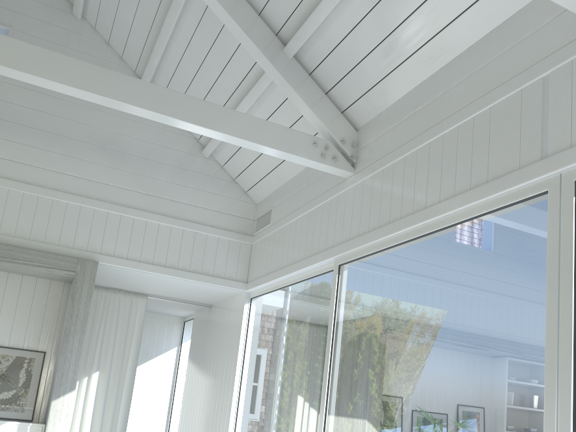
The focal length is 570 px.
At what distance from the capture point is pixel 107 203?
20.1ft

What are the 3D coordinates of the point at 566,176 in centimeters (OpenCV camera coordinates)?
(132, -18, 274)

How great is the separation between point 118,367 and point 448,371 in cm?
495

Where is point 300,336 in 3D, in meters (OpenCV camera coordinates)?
(0.12, 1.08, 5.10)

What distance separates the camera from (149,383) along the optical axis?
8.76 meters

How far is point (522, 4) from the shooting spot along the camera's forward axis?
333 centimetres

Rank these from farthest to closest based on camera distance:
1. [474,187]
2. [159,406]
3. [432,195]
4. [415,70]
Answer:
1. [159,406]
2. [415,70]
3. [432,195]
4. [474,187]

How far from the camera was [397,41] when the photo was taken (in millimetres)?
4042

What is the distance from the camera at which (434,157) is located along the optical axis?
376 cm

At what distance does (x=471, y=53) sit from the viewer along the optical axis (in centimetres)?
367

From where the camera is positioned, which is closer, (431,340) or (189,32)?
(431,340)

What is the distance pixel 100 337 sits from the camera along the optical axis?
697cm

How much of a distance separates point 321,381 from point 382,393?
968 millimetres

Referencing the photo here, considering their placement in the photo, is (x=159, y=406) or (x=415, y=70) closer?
(x=415, y=70)

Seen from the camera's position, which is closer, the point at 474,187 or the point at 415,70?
the point at 474,187

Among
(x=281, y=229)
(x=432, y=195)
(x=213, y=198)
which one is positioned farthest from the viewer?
(x=213, y=198)

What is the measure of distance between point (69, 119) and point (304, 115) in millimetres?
2801

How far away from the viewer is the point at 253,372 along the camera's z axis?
19.5ft

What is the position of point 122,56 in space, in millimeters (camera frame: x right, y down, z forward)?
(-1823, -1739, 6614)

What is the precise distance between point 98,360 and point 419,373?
479 centimetres

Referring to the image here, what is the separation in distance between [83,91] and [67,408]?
122 inches

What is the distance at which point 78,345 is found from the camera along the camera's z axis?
18.2 feet

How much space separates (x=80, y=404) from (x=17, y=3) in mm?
4444
